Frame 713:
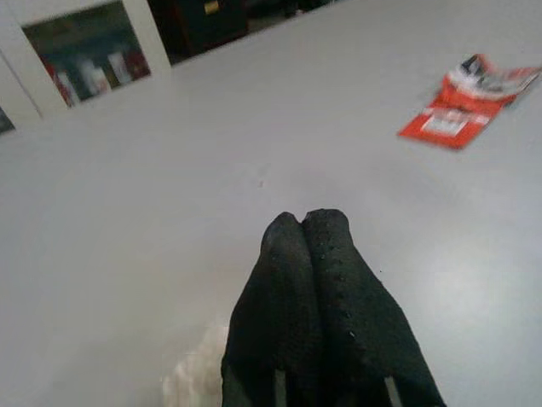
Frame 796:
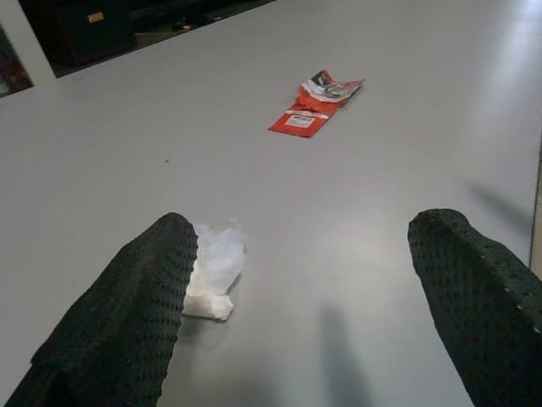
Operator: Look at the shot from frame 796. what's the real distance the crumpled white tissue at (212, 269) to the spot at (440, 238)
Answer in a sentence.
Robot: They're about 13.7 cm apart.
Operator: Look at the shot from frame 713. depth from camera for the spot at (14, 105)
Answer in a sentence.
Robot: The spot at (14, 105) sits about 81.5 cm away.
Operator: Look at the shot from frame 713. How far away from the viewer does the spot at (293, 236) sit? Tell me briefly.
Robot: Somewhere near 8.0 cm.
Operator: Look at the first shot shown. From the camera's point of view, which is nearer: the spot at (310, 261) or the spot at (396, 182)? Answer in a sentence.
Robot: The spot at (310, 261) is in front.
